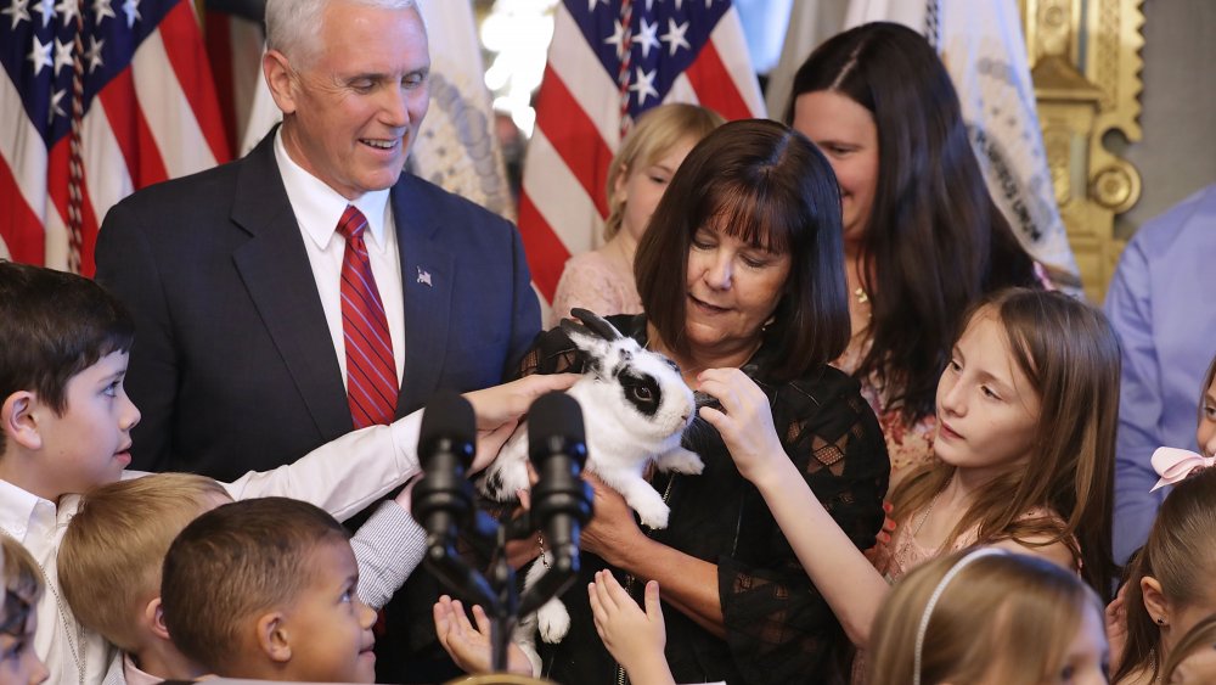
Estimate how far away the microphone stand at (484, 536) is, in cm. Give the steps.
Edge pixels: (559, 391), (494, 671)
Physical size across the line of sight ≈ 28.9 cm
Size in the image = √((559 - 494)² + (671 - 391)²) = 287 px
Focal length ≈ 1360 px
Distance from the camera = focal length × physical size / size in the image = 1360 × 28.9 / 287 = 136.9 cm
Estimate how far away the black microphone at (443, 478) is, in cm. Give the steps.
Edge pixels: (446, 392), (444, 546)
Physical size across the line of sight ≈ 15.7 cm
Size in the image = √((446 - 444)² + (546 - 392)²) = 154 px
Distance from the camera = focal length × physical size / size in the image = 1360 × 15.7 / 154 = 138.6 cm
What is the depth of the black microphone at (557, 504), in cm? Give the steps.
Edge pixels: (556, 391), (546, 604)
Physical size across the line of sight ≈ 21.5 cm
Size in the image = √((556 - 546)² + (604 - 391)²) = 213 px
Distance from the camera = focal length × physical size / size in the image = 1360 × 21.5 / 213 = 137.3 cm
